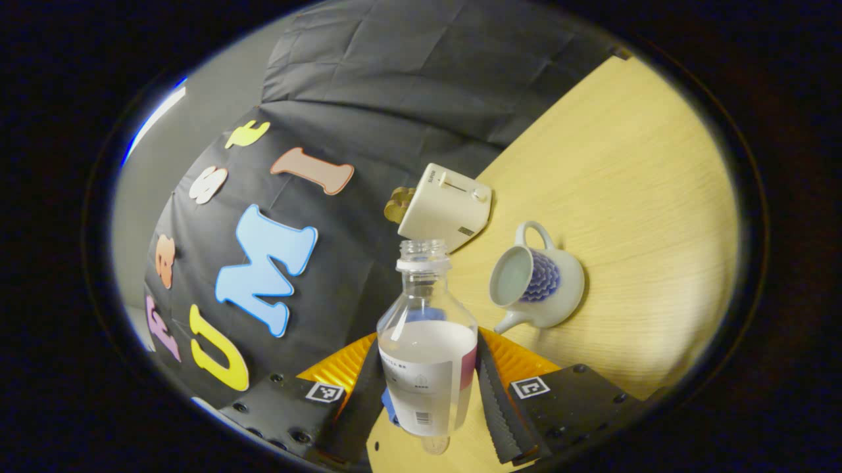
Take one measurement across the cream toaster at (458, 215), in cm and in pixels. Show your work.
Real size ≈ 15.8 cm
Endpoints: (412, 197), (486, 226)
Size in pixels = sqrt((486 - 412)^2 + (226 - 197)^2) = 79 px
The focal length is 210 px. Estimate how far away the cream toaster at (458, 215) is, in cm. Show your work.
Depth = focal length * real size / size in pixels = 210 * 15.8 / 79 = 42.0 cm
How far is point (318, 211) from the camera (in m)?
0.587
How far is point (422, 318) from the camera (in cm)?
10.3
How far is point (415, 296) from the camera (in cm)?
11.2
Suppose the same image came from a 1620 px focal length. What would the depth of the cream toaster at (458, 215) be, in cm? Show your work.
Depth = focal length * real size / size in pixels = 1620 * 15.8 / 79 = 324.0 cm
